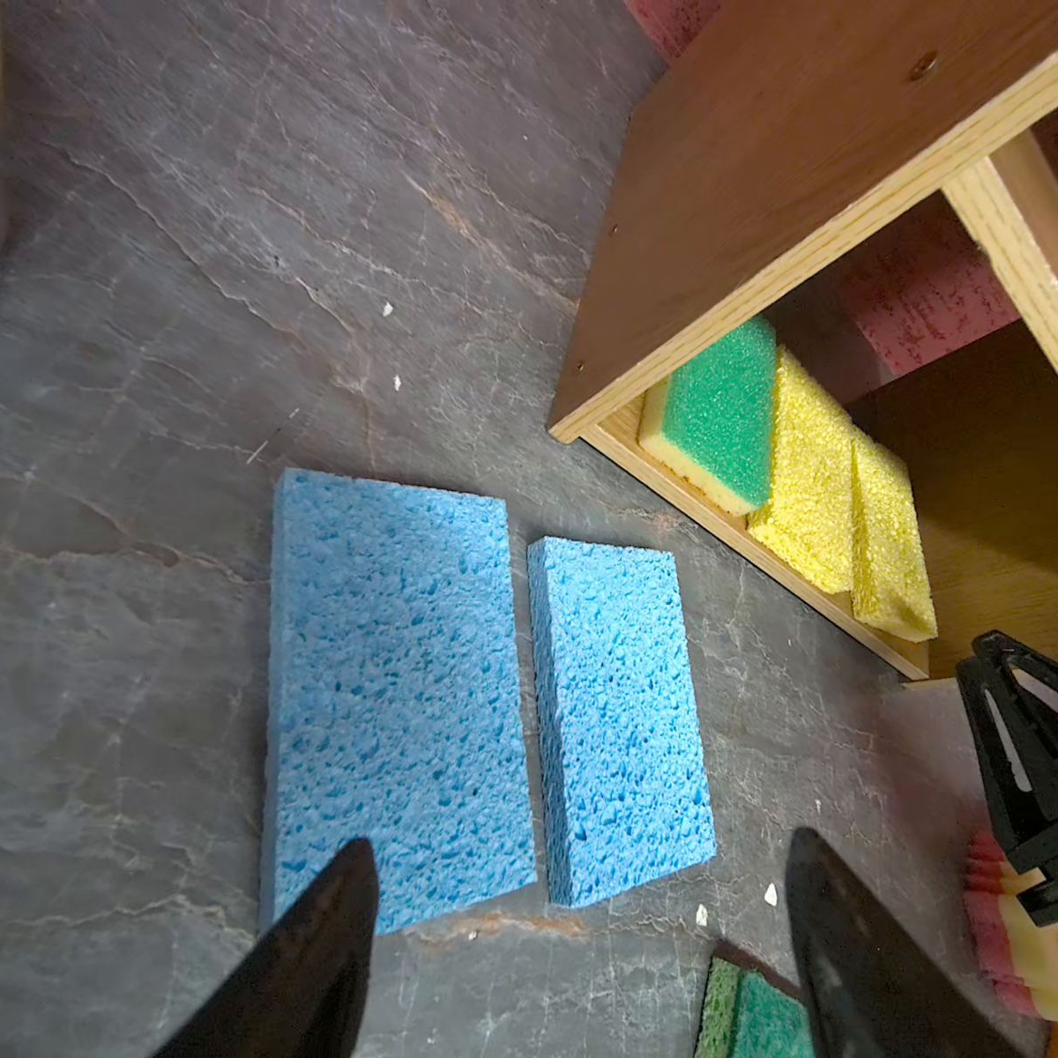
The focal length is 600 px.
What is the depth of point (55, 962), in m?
0.130
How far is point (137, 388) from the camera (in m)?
0.171
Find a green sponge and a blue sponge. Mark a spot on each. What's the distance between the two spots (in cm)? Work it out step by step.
Green sponge: pixel (709, 406), depth ≈ 28.3 cm
Blue sponge: pixel (398, 743), depth ≈ 17.3 cm
Gap across the image ≈ 16.0 cm
Depth gap = 28.3 − 17.3 = 11.0 cm
Distance = √(gap across the image² + depth gap²) = √(16.0² + 11.0²) = 19.4 cm
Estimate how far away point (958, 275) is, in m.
0.534
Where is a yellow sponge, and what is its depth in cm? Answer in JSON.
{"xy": [803, 523], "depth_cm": 31.6}
